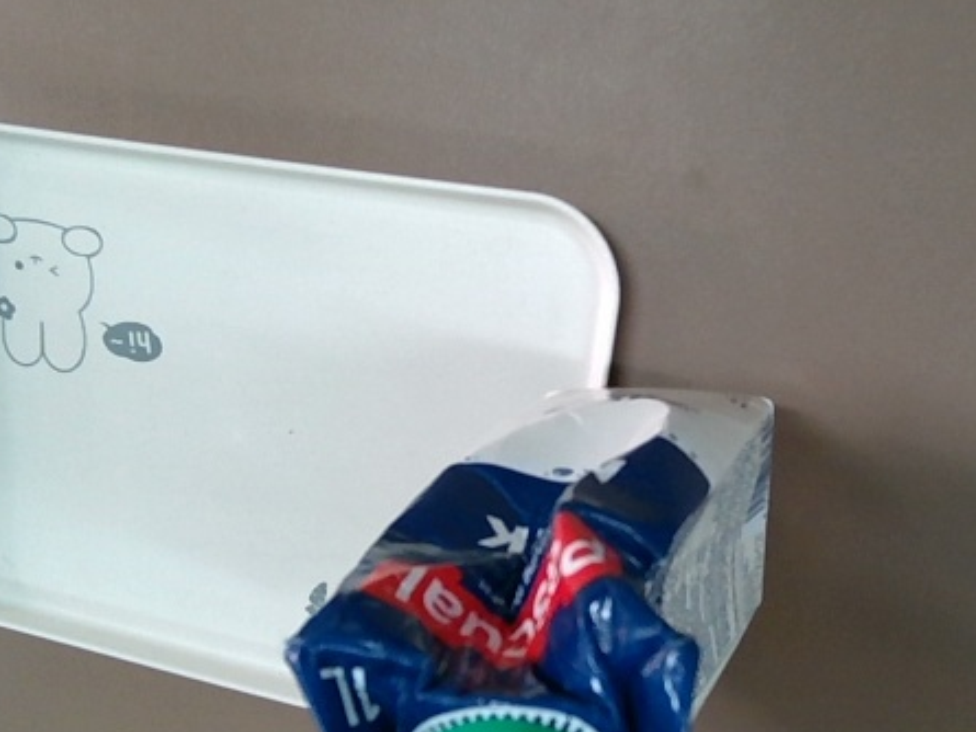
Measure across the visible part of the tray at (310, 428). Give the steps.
Actual size ≈ 22.6 cm
Edge pixels: (198, 681), (266, 161)
Size in pixels = sqrt((266 - 198)^2 + (681 - 161)^2) = 524 px
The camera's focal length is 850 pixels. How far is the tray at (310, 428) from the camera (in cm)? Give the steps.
Depth = focal length * actual size / size in pixels = 850 * 22.6 / 524 = 36.7 cm
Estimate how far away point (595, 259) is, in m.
0.301
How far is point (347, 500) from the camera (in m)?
0.347
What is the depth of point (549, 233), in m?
0.304
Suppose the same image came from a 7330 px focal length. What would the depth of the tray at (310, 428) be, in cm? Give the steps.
Depth = focal length * actual size / size in pixels = 7330 * 22.6 / 524 = 316.1 cm
